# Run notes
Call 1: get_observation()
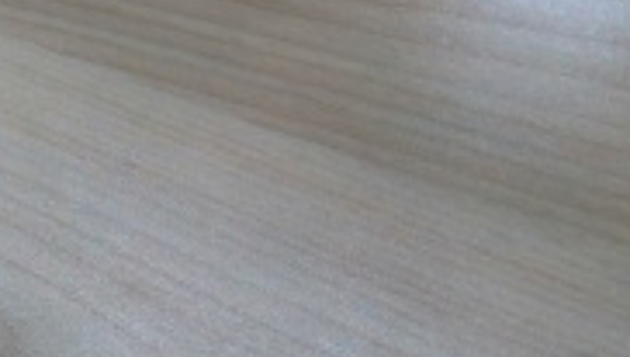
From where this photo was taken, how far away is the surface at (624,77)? 5.2 inches
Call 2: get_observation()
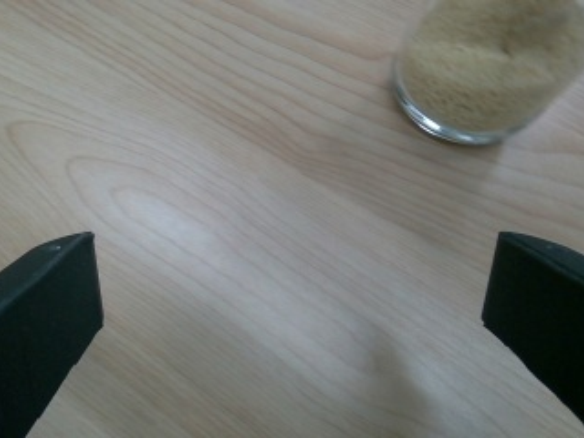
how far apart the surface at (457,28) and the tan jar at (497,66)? 0.8 inches
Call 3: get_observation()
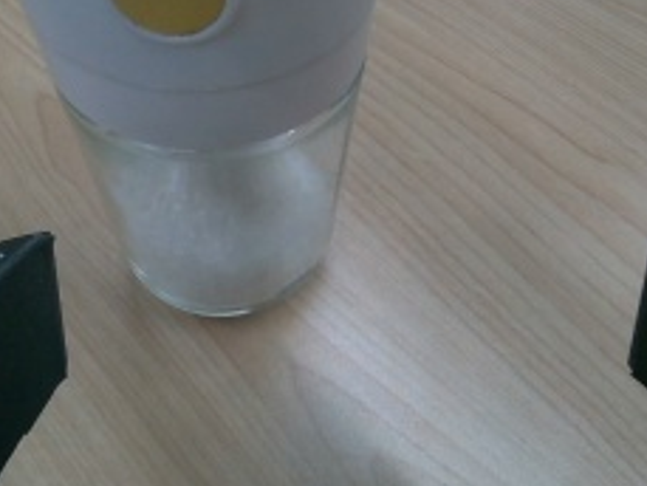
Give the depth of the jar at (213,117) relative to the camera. 3.8 inches
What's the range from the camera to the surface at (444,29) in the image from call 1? 5.3 inches
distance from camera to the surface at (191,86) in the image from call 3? 3.5 inches
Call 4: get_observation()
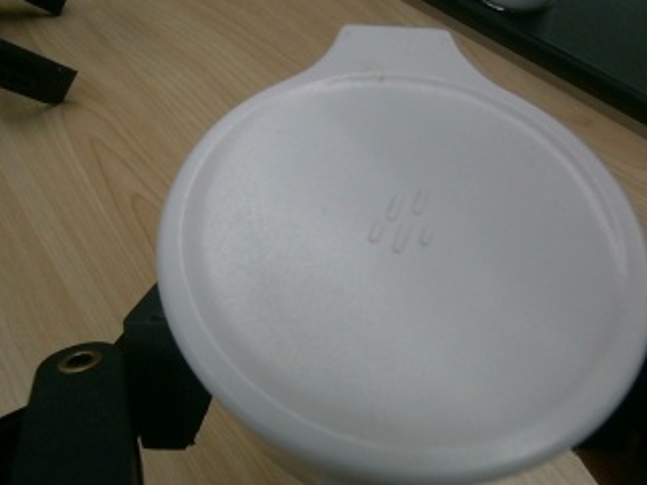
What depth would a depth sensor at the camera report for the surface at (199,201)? 3.0 inches
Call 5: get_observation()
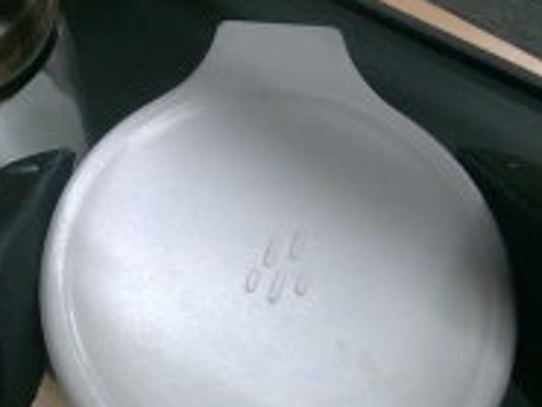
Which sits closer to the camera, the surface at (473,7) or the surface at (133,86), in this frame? The surface at (133,86)
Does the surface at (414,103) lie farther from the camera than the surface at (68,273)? Yes
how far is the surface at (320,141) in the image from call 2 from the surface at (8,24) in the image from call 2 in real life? 5.8 inches
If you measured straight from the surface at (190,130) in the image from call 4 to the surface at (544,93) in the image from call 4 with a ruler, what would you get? 8.1 inches
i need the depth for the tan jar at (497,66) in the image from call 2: 5.3 inches
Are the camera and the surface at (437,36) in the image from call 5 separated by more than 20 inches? No
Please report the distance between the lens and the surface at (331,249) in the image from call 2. 5.3 inches
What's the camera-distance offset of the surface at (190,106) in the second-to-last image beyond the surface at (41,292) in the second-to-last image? 2.4 inches
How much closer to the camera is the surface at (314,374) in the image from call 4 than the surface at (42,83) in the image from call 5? 3.4 inches
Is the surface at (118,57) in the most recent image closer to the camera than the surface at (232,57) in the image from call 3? No
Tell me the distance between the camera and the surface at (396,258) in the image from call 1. 4.3 inches
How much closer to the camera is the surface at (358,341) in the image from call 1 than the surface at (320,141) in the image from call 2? 2.2 inches
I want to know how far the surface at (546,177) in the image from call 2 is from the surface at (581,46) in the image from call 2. 2.0 inches
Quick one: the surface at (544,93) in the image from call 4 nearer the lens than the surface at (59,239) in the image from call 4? No
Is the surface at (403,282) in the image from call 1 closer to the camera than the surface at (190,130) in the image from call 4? Yes
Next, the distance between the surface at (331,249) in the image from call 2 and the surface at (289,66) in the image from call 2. 3.4 inches
